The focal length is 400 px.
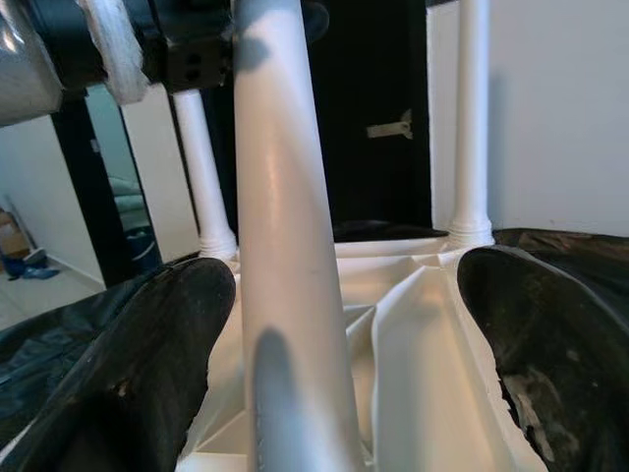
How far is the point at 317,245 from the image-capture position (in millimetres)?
153

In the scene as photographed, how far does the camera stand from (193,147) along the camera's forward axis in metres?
0.513

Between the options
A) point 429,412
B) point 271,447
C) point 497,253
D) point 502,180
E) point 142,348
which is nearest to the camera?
point 142,348

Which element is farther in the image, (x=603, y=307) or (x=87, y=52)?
(x=87, y=52)

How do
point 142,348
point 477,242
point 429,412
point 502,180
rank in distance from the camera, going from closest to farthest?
point 142,348 < point 429,412 < point 477,242 < point 502,180

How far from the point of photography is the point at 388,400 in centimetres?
25.7

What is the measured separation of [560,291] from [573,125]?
594 millimetres

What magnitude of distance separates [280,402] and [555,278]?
8.3cm

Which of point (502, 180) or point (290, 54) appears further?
point (502, 180)

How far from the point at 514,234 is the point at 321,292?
0.466 m

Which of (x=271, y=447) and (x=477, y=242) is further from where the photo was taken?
(x=477, y=242)

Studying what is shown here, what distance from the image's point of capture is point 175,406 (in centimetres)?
6.8

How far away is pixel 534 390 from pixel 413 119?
71.0 cm

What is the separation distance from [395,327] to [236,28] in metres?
0.260

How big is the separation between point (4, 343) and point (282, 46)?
0.456 metres

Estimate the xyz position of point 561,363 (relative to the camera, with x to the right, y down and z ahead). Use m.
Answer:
(0.041, 0.022, 0.065)

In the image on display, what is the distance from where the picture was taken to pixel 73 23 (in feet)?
0.488

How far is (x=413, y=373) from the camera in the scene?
0.287 metres

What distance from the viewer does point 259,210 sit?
0.514ft

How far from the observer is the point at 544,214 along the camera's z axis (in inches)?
23.45

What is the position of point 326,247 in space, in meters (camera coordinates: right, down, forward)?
(0.005, 0.007, 0.156)

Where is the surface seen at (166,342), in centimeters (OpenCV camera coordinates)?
(-2.5, 1.9, 6.6)

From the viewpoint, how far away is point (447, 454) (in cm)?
22.1
